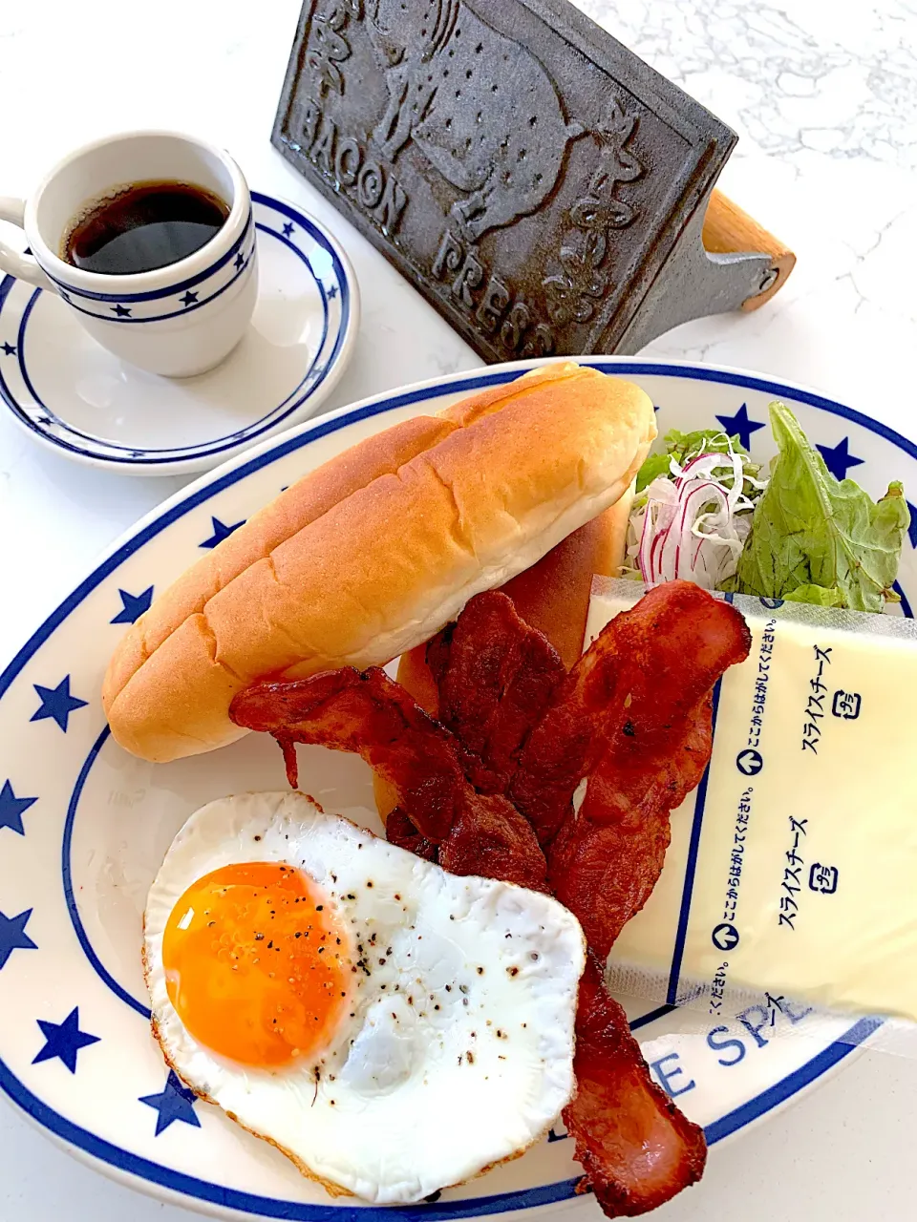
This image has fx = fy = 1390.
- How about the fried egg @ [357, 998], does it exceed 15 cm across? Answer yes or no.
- no
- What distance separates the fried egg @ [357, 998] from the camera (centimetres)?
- 31.2 cm
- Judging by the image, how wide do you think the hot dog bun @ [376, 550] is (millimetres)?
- 46 mm
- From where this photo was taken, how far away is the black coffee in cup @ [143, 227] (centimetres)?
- 38.0 cm
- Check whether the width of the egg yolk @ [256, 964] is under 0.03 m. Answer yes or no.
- no
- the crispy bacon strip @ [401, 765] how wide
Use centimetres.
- 2.7 cm
